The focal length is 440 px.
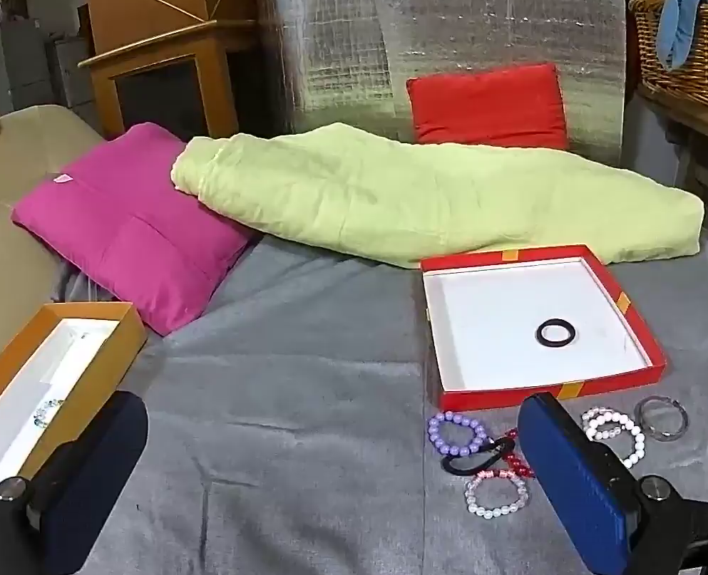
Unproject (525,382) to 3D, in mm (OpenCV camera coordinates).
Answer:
(183, 102, 434)

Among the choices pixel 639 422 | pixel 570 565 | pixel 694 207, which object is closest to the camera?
pixel 570 565

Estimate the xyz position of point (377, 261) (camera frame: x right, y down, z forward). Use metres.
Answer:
(0.036, -0.040, 0.674)

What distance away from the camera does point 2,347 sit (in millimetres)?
511

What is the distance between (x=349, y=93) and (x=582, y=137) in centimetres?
66.7

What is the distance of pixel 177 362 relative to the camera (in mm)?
525

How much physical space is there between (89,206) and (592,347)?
29.19 inches

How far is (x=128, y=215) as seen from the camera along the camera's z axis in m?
0.61

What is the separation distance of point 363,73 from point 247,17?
374 millimetres

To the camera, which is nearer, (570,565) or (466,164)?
(570,565)

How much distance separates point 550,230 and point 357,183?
324mm

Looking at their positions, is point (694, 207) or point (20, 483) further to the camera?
point (694, 207)

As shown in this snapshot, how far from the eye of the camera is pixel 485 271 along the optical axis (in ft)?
2.03

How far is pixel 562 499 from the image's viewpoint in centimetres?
8.5

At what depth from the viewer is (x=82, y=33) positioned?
347.5 centimetres

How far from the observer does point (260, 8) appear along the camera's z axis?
1.01m

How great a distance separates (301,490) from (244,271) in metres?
0.40

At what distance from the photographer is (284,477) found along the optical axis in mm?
375

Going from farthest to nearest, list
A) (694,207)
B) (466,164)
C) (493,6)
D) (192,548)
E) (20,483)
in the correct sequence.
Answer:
1. (493,6)
2. (466,164)
3. (694,207)
4. (192,548)
5. (20,483)

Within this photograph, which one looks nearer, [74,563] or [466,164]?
[74,563]

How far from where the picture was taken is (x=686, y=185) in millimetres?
1019

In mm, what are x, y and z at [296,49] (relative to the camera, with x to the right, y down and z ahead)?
(-153, -654, 1069)

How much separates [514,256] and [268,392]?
0.39m
